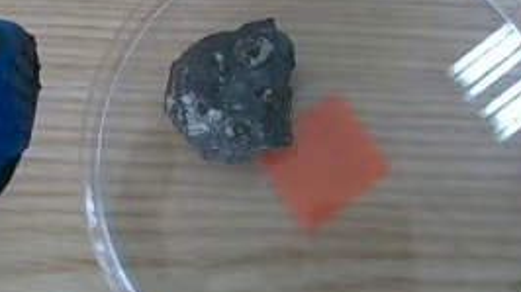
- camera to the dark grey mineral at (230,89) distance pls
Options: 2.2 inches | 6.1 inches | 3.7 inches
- 6.1 inches
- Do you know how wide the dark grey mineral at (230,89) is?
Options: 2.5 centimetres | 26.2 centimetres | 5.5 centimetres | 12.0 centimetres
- 2.5 centimetres
